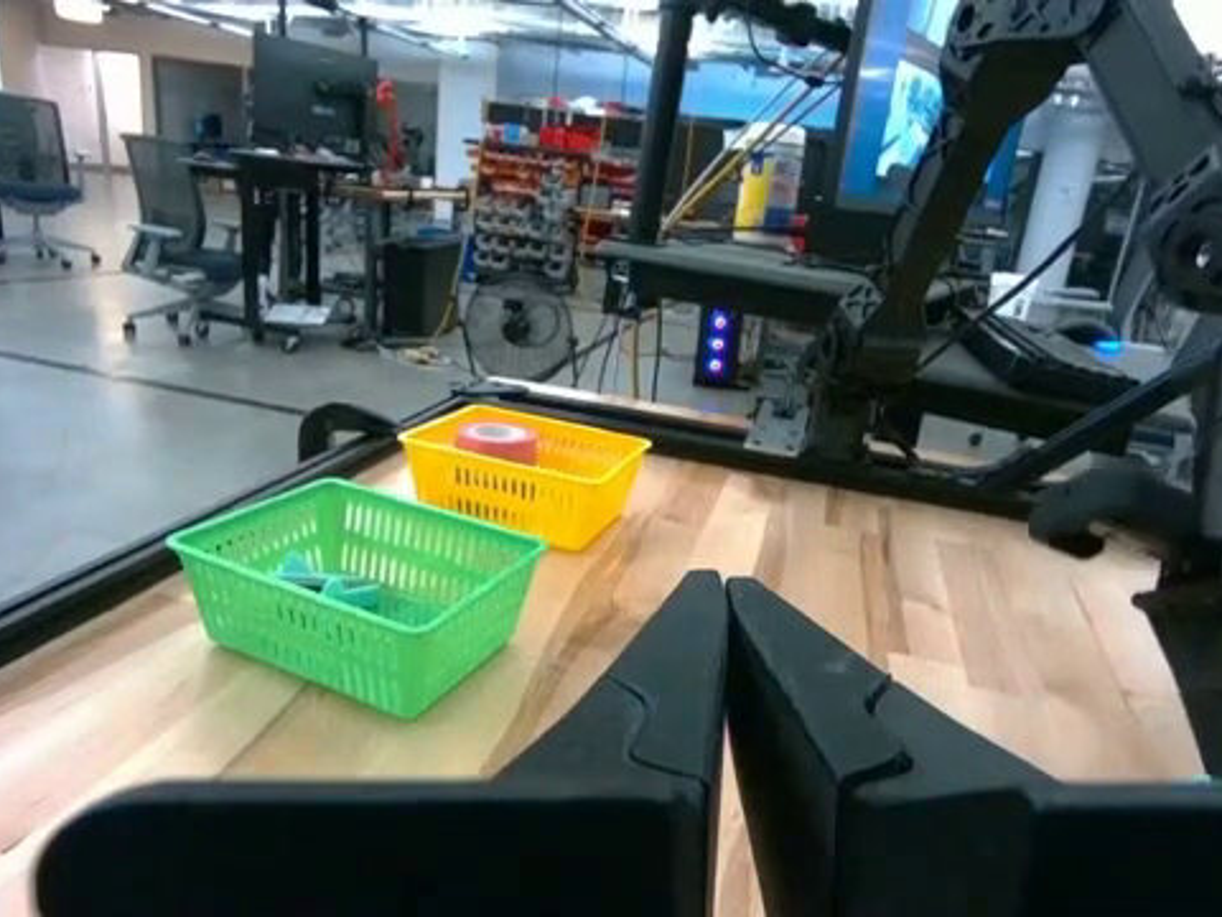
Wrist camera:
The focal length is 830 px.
Is the green basket seen at (x=446, y=561) over 35 cm across?
(a) No
(b) Yes

a

If the green basket seen at (x=446, y=561) marks the destination, how far should the red roll seen at (x=502, y=441) travel left/right, up/down and forward/back as the camera sees it?
(a) left: 1.0 cm, up: 8.0 cm and back: 14.7 cm
(b) left: 1.0 cm, down: 8.0 cm and back: 14.7 cm

b

